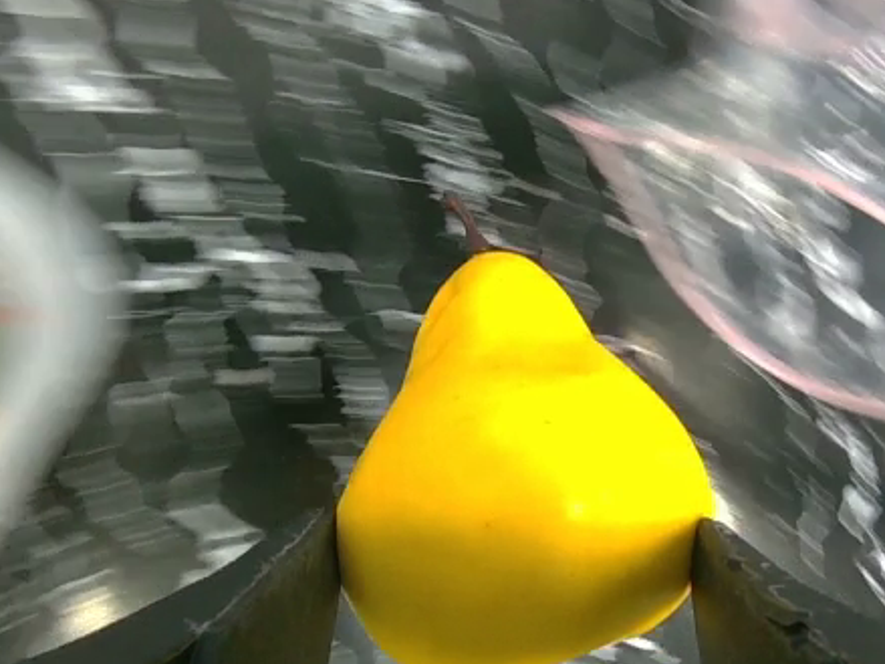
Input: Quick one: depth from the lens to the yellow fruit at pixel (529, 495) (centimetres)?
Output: about 13 cm
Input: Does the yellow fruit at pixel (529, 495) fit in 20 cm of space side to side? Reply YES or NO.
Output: YES
